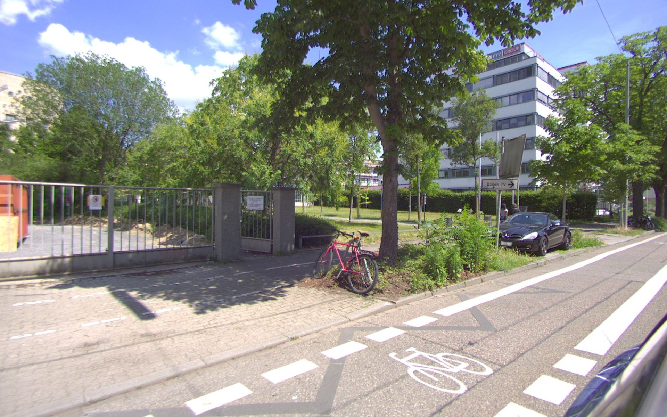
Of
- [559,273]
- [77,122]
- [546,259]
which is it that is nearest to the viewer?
[559,273]

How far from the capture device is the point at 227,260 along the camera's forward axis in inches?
342

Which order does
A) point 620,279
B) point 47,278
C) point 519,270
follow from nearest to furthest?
1. point 47,278
2. point 620,279
3. point 519,270

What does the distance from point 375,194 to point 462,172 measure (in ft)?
47.4

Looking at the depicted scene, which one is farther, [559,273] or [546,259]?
[546,259]

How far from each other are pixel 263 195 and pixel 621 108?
29.5 metres

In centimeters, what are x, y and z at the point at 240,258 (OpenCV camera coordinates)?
(-233, 138, 915)

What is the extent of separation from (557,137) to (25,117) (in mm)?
38910

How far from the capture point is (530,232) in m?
10.6

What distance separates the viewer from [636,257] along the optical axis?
34.3 ft

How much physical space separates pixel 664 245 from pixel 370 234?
584 inches

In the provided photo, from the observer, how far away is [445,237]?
297 inches

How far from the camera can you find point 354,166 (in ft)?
56.5

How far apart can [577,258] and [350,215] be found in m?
15.2

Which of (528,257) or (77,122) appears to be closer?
(528,257)

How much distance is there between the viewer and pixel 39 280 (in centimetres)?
646

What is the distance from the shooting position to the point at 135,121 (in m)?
32.9

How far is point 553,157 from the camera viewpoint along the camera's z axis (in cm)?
1396

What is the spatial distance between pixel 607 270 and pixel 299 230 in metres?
8.11

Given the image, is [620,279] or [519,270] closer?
[620,279]

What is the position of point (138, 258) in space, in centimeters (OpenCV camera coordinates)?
(-434, 117, 784)

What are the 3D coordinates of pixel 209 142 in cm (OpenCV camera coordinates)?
(-460, -228, 1326)

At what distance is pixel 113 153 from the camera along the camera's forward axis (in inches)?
1190
